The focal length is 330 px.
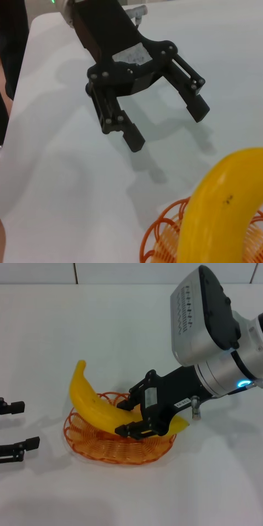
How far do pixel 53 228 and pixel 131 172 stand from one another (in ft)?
0.31

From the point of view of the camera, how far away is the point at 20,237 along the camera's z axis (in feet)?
1.03

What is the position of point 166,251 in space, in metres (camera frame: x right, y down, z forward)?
(0.029, 0.097, 0.269)

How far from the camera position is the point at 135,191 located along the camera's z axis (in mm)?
338

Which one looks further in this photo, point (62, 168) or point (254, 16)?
point (254, 16)

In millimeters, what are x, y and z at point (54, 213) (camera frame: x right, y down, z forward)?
(-75, 81, 328)

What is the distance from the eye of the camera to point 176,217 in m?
0.29

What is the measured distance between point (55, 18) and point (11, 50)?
688mm

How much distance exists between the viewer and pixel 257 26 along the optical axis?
1.765 ft

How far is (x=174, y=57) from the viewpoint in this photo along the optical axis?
291 millimetres

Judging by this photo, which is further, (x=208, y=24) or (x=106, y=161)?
(x=208, y=24)

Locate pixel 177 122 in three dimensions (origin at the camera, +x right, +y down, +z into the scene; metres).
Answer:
(0.056, -0.011, 0.401)

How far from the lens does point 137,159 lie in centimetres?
36.7

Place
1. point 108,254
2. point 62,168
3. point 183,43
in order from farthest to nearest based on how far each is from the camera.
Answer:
1. point 183,43
2. point 62,168
3. point 108,254

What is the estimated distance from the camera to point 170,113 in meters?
0.41

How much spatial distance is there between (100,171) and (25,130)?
11.8cm

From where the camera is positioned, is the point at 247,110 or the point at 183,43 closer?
the point at 247,110

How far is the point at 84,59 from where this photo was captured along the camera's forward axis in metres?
0.51

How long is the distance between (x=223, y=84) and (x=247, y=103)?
0.05 m

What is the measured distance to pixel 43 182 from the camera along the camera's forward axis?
13.98 inches

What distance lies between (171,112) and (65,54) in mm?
211

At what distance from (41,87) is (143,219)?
0.25 meters

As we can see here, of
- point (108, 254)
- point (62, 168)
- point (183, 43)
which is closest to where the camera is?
point (108, 254)
